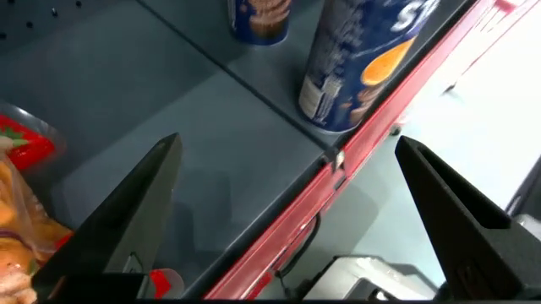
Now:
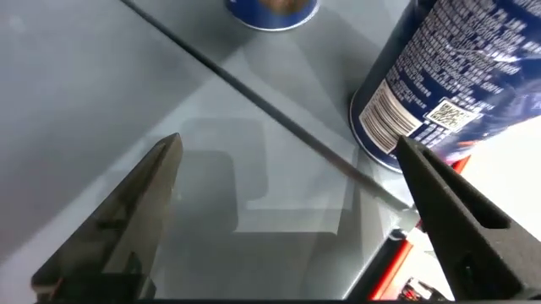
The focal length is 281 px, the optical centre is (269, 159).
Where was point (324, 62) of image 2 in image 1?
[284, 72]
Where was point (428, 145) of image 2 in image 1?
[328, 108]
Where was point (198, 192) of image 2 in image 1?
[203, 134]
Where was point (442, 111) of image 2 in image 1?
[327, 85]
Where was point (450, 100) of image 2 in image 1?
[328, 78]
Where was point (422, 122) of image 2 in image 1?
[321, 93]
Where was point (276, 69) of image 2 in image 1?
[255, 73]
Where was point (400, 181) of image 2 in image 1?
[322, 137]
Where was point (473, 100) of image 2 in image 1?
[336, 78]
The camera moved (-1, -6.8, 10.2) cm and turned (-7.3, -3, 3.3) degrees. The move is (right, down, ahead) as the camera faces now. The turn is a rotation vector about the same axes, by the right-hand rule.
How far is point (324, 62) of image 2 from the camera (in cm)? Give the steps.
Same point in image 1: (284, 72)
Lens distortion: small
Without the rotation = (284, 72) rotated by (7.3, 3, -3.3) degrees = (294, 29)
Shift in y = 29 − 62 = -33 px
Pixels from centre = 29 − 159 = -130 px
Depth = (focal length × move down − pixels from centre × move ahead) / shift = (281 × (-6.8) − (-130) × 10.2) / (-33) = (-1910.8 − (-1326)) / (-33) = -584.8 / (-33) = 17.7 cm
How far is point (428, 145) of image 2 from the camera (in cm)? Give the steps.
Same point in image 1: (328, 108)
Lens distortion: small
Without the rotation = (328, 108) rotated by (7.3, 3, -3.3) degrees = (342, 65)
Shift in x = 342 − 428 = -86 px
Pixels from centre = 342 − 269 = 73 px
Depth = (focal length × move right − pixels from centre × move ahead) / shift = (281 × (-1) − 73 × 10.2) / (-86) = (-281 − 744.6) / (-86) = -1025.6 / (-86) = 11.9 cm
